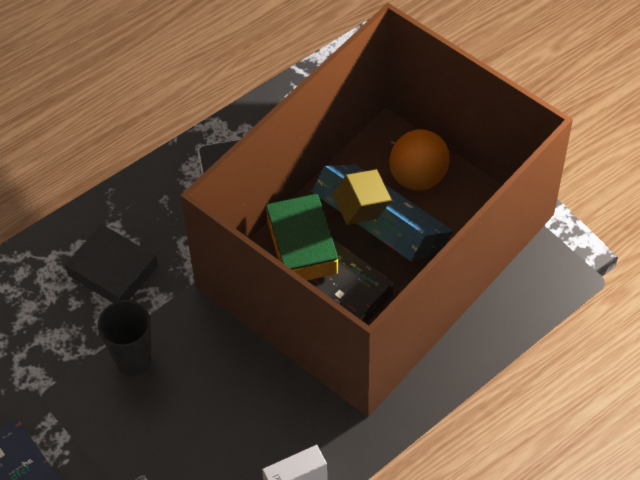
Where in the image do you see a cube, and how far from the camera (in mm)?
(361,197), 2013 mm

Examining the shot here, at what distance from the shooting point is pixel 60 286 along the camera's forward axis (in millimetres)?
2122

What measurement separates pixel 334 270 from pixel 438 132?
289 mm

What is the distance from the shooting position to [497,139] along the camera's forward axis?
2122 millimetres

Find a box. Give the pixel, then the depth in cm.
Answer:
(111, 265), 210.5 cm

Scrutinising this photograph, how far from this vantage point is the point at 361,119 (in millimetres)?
2224

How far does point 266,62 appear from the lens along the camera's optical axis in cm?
310.1

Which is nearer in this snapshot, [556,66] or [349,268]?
[349,268]

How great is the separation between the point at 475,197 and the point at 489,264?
15.7 centimetres

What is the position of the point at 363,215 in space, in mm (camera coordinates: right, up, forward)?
(56, 32, 2037)

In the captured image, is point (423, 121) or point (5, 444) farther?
point (423, 121)

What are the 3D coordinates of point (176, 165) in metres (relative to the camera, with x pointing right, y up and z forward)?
(-0.202, 0.105, 2.225)

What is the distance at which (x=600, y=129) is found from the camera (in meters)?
3.001

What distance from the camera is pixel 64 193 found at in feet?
9.658

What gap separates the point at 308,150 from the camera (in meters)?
2.140

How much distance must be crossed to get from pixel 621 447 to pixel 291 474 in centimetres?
93.2

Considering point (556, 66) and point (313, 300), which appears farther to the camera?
point (556, 66)

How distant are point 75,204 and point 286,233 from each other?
1.073 ft

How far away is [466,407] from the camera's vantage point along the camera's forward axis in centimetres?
269.4
